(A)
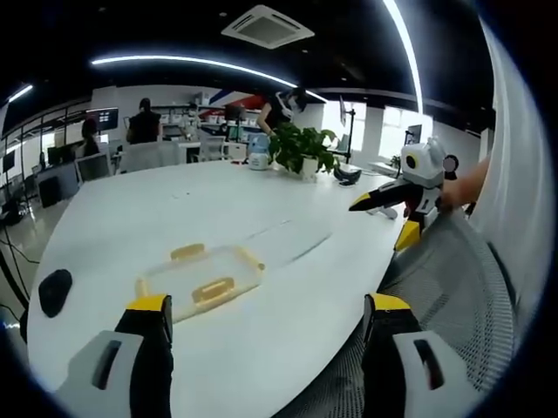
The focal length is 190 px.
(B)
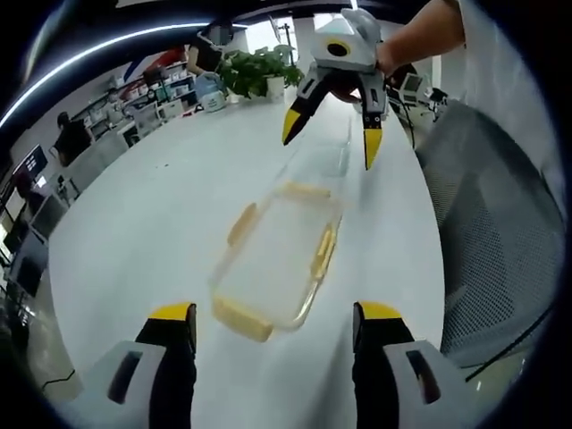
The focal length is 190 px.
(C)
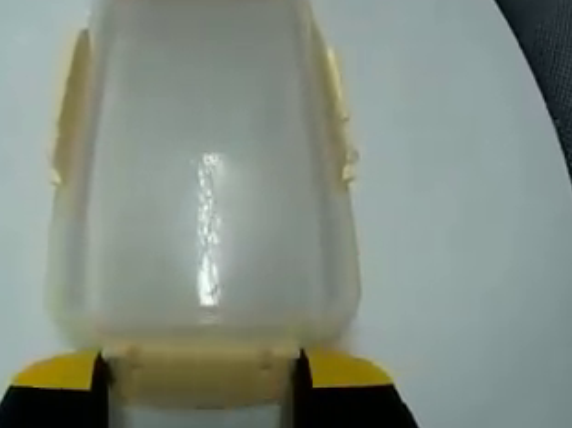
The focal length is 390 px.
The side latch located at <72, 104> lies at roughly 14 cm from the camera.
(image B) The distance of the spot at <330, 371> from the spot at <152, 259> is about 26 cm.
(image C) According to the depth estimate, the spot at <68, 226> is 13 cm from the camera.
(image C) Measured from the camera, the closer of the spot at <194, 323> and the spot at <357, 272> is the spot at <194, 323>.
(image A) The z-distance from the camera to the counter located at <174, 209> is 46 cm.
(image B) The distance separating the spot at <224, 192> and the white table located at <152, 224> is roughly 14 cm.
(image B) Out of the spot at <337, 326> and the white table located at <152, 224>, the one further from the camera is the white table located at <152, 224>.
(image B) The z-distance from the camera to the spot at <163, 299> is 18 cm.
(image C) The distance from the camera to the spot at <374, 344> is 14 cm.
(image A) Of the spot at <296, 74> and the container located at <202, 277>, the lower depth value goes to the container located at <202, 277>.
